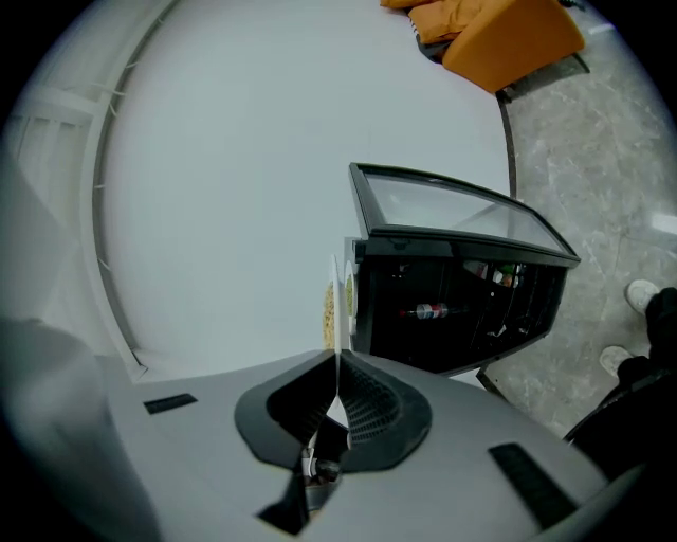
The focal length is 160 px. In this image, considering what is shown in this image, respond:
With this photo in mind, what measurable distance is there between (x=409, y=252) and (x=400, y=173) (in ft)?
1.178

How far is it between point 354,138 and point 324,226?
0.354 m

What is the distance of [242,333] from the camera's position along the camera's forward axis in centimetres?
66.9

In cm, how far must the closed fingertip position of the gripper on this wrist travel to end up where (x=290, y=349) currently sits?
72.2

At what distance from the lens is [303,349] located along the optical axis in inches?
28.17

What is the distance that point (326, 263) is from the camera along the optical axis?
0.610m

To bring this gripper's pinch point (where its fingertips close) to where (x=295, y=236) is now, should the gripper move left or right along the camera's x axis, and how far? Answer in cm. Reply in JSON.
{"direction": "left", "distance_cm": 15.3}

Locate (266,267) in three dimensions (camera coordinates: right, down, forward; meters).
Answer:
(-0.286, -0.019, 0.595)

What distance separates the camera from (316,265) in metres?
0.609

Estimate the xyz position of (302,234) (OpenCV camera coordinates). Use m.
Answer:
(-0.136, -0.139, 0.573)

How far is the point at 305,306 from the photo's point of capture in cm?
65.3

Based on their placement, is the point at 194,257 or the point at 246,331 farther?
the point at 246,331

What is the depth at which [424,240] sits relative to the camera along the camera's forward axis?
0.702 ft

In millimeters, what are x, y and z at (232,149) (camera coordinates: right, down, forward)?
(-410, -471, 456)

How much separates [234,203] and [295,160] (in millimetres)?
282

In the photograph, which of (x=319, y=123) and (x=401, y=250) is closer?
(x=401, y=250)

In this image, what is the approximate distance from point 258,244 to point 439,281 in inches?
28.92

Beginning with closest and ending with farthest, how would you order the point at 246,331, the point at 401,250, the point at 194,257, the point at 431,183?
the point at 401,250, the point at 431,183, the point at 194,257, the point at 246,331

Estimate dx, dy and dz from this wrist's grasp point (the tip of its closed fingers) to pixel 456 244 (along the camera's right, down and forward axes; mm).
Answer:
(193, -98, 111)

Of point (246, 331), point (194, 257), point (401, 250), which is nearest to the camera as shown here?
point (401, 250)

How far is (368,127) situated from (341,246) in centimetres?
47.4

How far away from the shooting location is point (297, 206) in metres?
0.544

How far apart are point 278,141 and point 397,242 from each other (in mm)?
590

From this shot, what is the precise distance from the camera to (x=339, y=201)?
0.551 m

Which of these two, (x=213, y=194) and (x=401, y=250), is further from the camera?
(x=213, y=194)

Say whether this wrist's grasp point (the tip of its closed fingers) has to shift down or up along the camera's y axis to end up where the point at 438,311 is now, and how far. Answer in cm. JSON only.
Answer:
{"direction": "down", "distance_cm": 11.1}

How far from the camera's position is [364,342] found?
30.4 cm
